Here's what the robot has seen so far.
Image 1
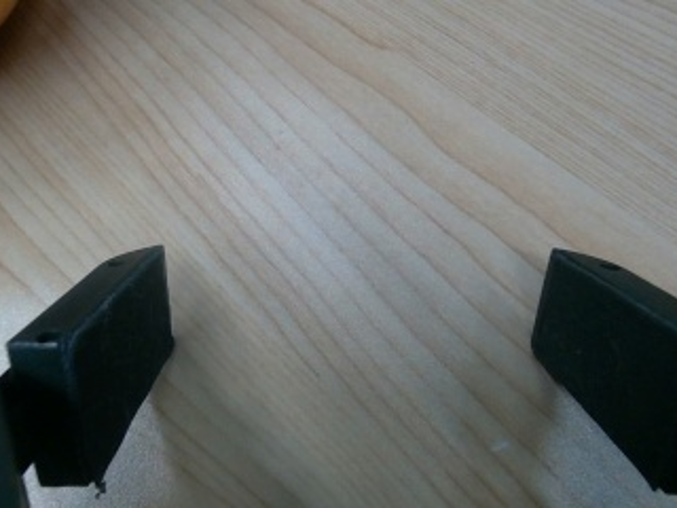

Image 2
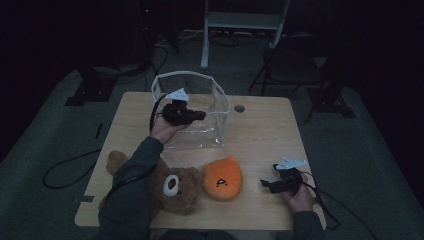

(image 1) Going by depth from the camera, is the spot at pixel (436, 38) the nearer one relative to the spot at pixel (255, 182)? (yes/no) No
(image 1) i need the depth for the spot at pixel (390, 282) About 4.3 inches
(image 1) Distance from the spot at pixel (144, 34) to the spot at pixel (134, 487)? About 5.2 inches
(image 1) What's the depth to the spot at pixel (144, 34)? About 5.7 inches
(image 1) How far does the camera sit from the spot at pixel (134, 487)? About 3.5 inches
